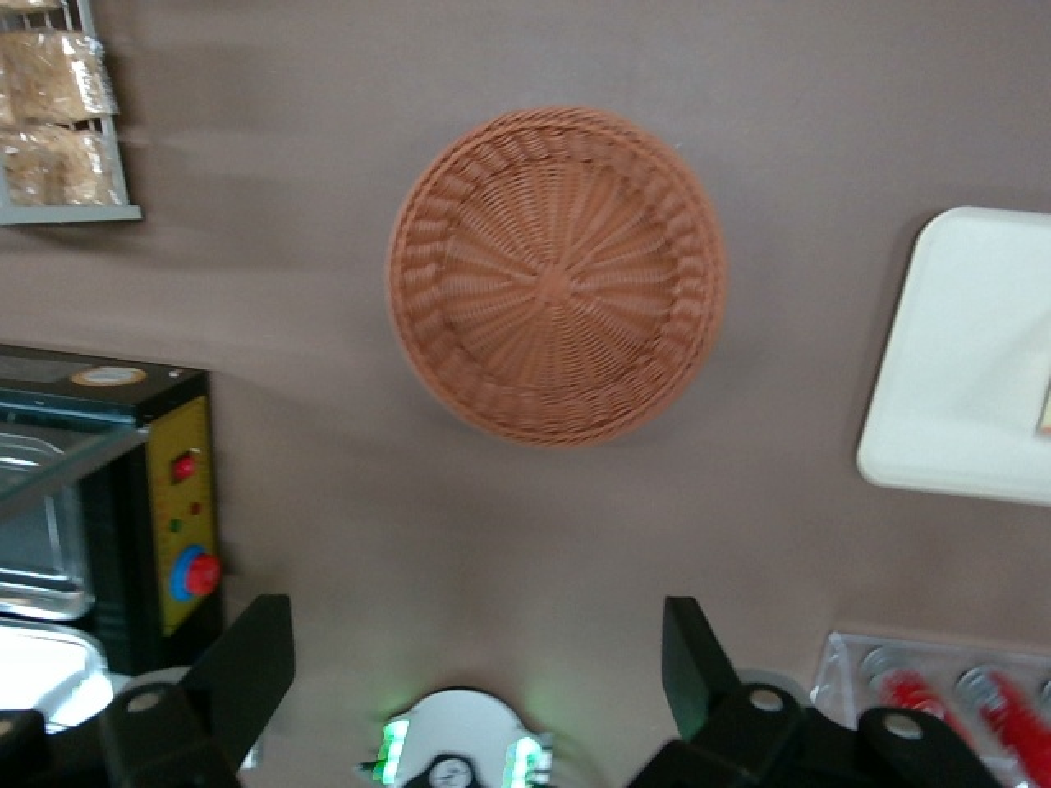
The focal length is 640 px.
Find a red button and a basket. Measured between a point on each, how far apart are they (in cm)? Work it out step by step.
Red button: at (184, 468), depth: about 63.4 cm
Basket: at (555, 276), depth: about 59.0 cm
Difference across the image: about 41.2 cm
Depth difference = 63.4 - 59.0 = 4.4 cm
Straight-line distance = sqrt(difference across the image^2 + depth difference^2) = sqrt(41.2^2 + 4.4^2) = 41.4 cm
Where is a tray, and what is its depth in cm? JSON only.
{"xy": [971, 361], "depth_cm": 59.5}
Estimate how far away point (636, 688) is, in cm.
74.6
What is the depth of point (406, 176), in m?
0.58
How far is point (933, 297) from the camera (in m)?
0.58
